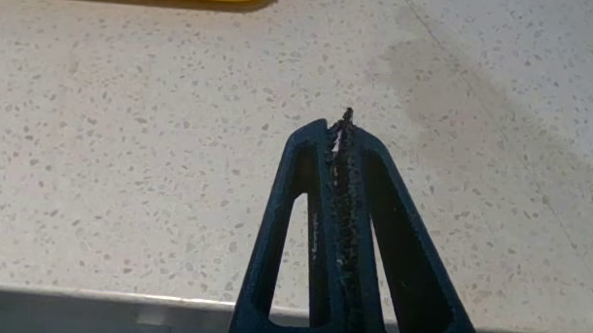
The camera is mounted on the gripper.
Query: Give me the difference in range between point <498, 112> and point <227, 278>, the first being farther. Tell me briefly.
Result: Around 0.057 meters, I think.
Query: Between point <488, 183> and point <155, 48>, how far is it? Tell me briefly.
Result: Estimated: 0.195 meters.
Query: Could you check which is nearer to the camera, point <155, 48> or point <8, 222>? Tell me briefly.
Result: Point <8, 222>.
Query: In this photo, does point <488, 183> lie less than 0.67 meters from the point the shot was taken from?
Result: Yes.
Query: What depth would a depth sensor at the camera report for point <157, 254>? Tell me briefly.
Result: Around 0.289 meters.
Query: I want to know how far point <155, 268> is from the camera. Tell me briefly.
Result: It's roughly 0.286 meters from the lens.
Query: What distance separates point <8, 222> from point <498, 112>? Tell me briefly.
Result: About 0.260 meters.
